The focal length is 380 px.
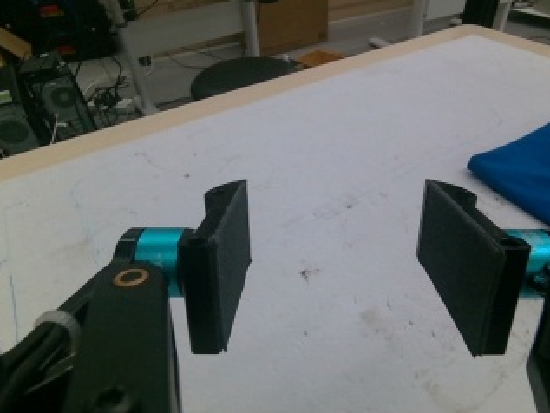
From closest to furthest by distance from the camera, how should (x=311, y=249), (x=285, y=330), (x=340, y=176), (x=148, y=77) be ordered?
(x=285, y=330) < (x=311, y=249) < (x=340, y=176) < (x=148, y=77)

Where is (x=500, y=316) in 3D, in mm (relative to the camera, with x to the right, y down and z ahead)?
(47, 23, 74)

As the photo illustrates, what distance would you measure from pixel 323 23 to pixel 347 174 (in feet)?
7.70

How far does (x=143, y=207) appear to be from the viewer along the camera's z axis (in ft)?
1.06

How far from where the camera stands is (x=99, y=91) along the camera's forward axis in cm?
191.5

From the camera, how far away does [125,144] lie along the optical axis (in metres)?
0.40

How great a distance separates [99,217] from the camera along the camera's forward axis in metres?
0.32

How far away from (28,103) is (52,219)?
1.30 m

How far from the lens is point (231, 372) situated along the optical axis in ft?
0.69

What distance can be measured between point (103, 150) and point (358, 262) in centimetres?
28.7

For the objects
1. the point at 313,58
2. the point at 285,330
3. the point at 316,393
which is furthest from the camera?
the point at 313,58

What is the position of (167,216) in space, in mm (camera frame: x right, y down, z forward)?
(-86, 8, 312)

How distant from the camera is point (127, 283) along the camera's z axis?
7.0 centimetres

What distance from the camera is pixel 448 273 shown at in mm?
92

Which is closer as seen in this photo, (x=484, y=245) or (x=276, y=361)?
(x=484, y=245)

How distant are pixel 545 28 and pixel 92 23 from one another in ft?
9.25

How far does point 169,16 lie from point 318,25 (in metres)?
1.08

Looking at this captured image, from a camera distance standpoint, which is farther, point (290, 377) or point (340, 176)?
point (340, 176)

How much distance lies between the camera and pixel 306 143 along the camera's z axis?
1.234 ft

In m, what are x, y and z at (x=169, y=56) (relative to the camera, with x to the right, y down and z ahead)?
(-0.651, -0.931, 2.382)

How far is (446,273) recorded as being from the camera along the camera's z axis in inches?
3.70

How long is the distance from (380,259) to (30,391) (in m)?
0.23

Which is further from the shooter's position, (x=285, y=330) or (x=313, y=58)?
(x=313, y=58)
